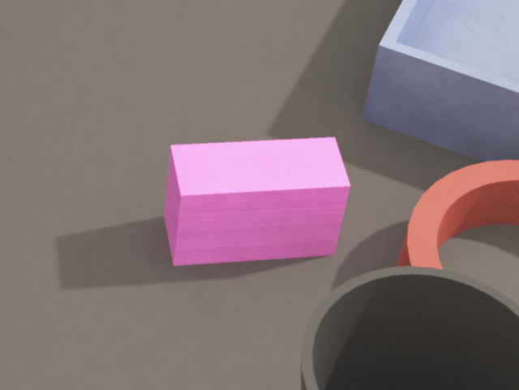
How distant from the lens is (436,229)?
474 millimetres

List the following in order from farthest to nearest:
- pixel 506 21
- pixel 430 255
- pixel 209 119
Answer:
pixel 506 21
pixel 209 119
pixel 430 255

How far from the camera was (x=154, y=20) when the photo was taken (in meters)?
0.573

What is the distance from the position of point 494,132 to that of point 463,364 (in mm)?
151

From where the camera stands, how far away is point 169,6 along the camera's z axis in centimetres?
58.1

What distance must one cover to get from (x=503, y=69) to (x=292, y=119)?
9.9cm

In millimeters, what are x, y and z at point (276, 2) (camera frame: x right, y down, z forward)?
(7, -85, 592)

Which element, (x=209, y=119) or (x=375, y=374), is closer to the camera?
(x=375, y=374)

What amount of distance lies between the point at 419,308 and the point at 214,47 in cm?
21.0

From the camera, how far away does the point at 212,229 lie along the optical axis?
469 mm

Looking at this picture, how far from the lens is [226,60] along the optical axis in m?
0.561

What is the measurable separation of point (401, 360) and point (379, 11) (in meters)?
0.233

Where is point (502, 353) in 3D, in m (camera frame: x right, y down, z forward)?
(0.069, 0.045, 0.385)

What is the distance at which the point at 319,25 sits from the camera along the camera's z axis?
0.584m

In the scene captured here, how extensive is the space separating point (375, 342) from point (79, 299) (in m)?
0.118

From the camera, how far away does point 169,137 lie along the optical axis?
525mm

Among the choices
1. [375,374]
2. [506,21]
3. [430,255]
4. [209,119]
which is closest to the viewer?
[375,374]

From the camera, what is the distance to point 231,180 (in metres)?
0.461

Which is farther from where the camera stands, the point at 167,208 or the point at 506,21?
the point at 506,21

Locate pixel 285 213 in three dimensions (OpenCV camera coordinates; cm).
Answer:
(0.9, 0.6, 47.0)

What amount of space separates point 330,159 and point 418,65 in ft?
0.220

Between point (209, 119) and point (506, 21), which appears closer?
point (209, 119)

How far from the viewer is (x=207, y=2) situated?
0.586m
